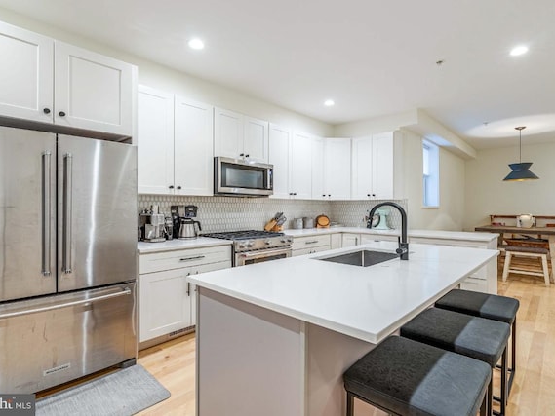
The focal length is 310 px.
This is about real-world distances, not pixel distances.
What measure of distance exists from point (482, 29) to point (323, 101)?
6.32 feet

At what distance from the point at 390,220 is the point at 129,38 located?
13.0ft

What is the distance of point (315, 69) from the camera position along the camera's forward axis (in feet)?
10.0

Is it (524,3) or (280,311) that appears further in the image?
(524,3)

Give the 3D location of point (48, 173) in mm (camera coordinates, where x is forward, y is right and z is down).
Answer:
(1930, -1437, -214)

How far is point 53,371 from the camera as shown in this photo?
1.94 meters

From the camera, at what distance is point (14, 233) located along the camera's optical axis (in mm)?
1824

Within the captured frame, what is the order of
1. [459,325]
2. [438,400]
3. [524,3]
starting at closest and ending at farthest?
1. [438,400]
2. [459,325]
3. [524,3]

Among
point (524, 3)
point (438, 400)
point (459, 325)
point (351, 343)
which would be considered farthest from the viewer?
point (524, 3)

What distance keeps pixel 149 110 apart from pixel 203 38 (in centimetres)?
80

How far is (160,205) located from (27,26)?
1.69 m

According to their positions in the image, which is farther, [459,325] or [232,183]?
[232,183]

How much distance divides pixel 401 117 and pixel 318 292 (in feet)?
12.6

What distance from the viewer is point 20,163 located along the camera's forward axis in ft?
6.05

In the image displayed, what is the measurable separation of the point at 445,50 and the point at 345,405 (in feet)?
9.28

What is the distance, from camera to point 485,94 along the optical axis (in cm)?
365

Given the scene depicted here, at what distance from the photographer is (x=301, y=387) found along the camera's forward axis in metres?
1.02

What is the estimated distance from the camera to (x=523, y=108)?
412cm

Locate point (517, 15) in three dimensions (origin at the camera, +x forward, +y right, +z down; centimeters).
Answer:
(214, 169, -136)

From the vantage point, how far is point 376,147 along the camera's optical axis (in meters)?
4.45

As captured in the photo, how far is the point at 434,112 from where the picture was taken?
4333 mm

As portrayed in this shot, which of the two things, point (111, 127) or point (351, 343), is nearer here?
point (351, 343)

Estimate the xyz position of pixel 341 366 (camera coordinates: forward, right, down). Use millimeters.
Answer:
(1196, 253, 623)
